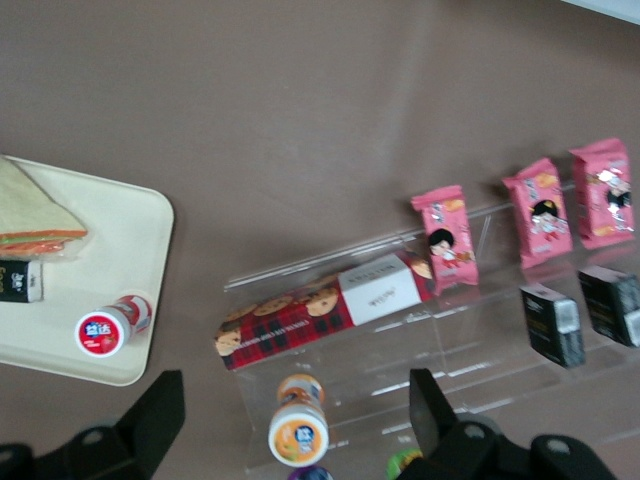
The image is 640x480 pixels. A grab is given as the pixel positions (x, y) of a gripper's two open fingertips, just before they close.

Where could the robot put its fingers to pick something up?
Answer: [[96, 299], [132, 351]]

